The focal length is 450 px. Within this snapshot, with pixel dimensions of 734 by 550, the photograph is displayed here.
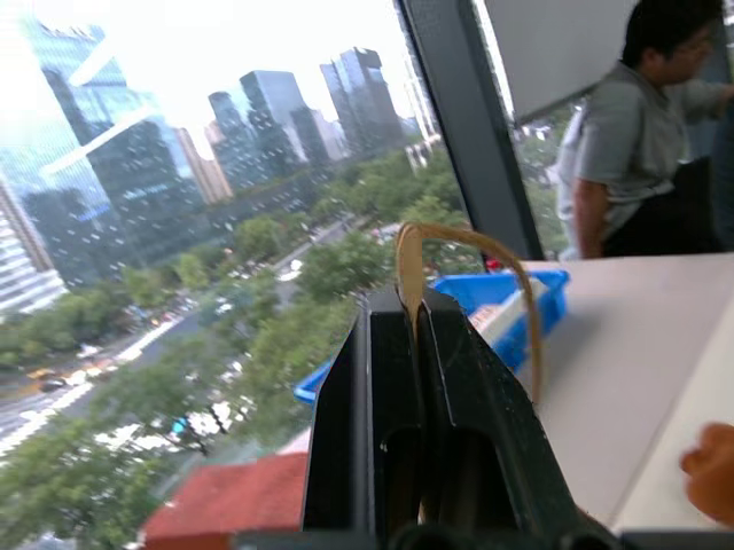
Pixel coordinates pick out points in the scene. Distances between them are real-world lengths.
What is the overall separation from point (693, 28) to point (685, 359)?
3.167 feet

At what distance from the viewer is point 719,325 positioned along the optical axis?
0.47 m

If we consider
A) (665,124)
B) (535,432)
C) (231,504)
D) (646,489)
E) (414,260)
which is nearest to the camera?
(535,432)

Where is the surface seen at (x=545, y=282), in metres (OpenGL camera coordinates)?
(0.238, 0.000, -0.596)

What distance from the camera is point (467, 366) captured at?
6.9 centimetres

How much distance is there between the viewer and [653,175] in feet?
3.77

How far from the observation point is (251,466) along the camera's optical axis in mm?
480

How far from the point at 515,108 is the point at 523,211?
10.17 inches

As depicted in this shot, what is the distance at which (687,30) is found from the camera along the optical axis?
1.02 meters

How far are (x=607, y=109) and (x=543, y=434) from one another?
1257mm

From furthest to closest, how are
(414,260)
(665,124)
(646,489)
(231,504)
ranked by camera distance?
(665,124) > (231,504) > (646,489) > (414,260)

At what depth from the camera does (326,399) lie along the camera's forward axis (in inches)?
2.69

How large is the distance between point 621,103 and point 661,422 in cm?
95.8

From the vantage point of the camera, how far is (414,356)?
70 mm

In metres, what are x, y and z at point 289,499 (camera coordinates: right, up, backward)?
(-0.067, -0.196, -0.412)

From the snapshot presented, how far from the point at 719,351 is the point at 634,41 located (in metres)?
0.96

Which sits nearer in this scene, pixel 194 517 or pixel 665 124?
pixel 194 517

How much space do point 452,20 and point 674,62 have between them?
53.6cm

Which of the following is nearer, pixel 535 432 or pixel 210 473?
pixel 535 432

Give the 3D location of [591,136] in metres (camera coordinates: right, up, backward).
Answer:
(0.562, 0.362, -1.116)

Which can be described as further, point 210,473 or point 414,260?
point 210,473

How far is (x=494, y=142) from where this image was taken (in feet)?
3.81

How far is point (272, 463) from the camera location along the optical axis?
47.1 cm
